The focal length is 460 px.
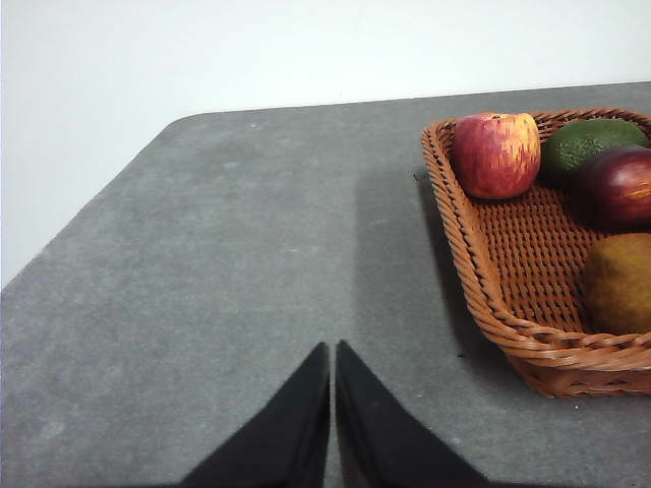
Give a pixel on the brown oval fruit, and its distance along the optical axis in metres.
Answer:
(617, 284), 0.244 metres

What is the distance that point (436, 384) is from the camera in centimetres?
25.5

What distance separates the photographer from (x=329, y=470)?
21.9cm

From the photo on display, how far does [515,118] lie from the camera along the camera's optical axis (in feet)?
1.20

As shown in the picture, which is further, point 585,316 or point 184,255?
point 184,255

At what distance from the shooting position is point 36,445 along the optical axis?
0.24m

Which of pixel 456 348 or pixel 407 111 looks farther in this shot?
pixel 407 111

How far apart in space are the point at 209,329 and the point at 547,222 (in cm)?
26.6

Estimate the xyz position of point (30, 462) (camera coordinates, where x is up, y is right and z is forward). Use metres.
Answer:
(-0.111, -0.154, 0.235)

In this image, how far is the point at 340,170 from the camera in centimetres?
50.3

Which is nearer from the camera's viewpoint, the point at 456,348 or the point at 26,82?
the point at 456,348

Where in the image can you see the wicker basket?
(509, 305)

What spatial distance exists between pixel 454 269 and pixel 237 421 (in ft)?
0.60

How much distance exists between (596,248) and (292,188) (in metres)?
0.29

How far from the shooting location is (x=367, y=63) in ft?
2.21

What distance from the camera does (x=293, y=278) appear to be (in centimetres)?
34.7

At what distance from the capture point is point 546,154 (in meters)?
0.39

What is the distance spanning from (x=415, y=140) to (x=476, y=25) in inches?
8.77

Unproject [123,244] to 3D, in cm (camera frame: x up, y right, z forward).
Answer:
(0.0, -18.4, 40.8)
